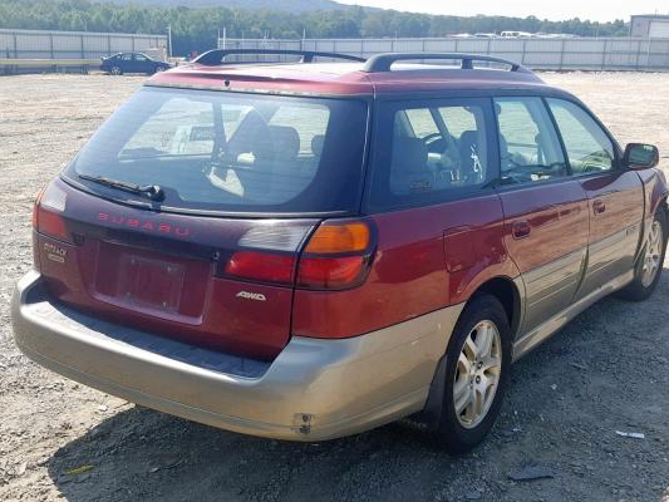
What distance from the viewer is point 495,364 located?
4.09 m

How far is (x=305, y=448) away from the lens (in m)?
3.98

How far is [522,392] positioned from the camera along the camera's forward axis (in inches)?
185

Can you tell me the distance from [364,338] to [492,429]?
56.0 inches

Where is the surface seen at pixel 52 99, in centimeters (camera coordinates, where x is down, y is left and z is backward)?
(-490, 914, -2599)

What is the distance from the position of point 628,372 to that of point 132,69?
47.7m

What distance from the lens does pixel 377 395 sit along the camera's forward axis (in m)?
3.27

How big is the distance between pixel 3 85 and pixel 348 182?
34.0m

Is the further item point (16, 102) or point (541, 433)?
point (16, 102)

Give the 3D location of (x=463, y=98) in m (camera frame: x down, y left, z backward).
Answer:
(-0.78, -0.66, -4.11)

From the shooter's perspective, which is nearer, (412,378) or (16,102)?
(412,378)

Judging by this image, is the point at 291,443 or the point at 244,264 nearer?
the point at 244,264

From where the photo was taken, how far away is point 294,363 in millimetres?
3061

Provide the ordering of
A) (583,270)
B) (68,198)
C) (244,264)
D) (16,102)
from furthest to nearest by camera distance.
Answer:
1. (16,102)
2. (583,270)
3. (68,198)
4. (244,264)

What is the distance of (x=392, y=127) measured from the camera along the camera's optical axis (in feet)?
11.6

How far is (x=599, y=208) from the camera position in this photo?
5.03m

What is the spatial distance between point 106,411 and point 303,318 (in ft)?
5.80

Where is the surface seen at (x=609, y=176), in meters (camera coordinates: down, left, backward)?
(-0.49, -1.81, -5.29)

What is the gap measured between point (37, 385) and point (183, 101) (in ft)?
6.23

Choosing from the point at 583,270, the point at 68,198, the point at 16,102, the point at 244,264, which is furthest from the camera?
the point at 16,102

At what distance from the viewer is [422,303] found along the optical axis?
3.40 metres

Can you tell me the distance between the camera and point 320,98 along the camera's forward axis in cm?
345

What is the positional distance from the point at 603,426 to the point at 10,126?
53.8 ft
